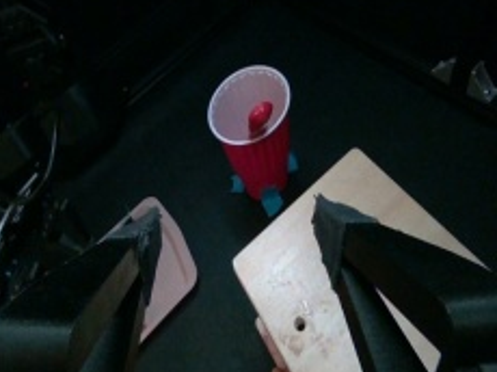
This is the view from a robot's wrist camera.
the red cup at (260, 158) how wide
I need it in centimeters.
8.9
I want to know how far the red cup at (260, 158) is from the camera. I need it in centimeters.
39.4
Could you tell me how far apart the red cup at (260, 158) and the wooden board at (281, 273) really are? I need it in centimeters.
13.4
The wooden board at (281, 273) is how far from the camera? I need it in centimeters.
28.3
